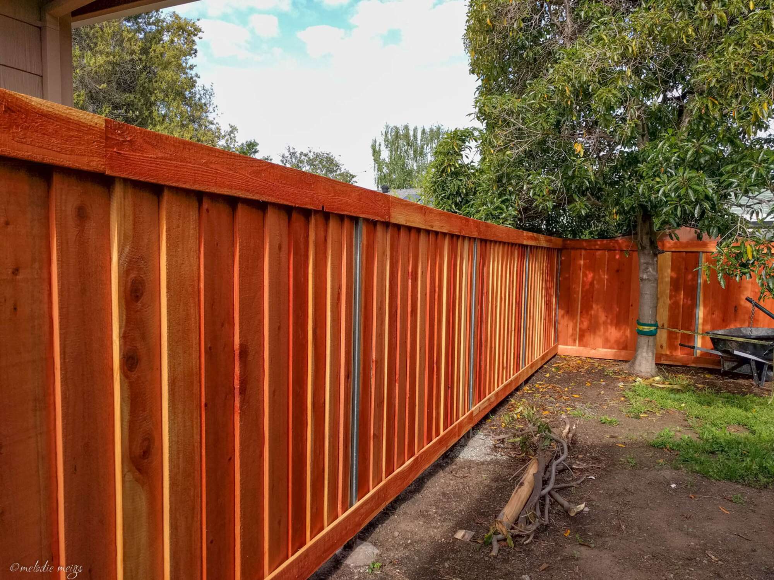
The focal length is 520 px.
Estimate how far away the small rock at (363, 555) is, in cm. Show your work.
Edge pixels: (368, 542), (352, 566)
True span ≈ 14.2 cm
Apparent span = √((368 - 352)² + (566 - 542)²) = 29 px
Distance = focal length · true span / apparent span = 520 · 14.2 / 29 = 254.6 cm
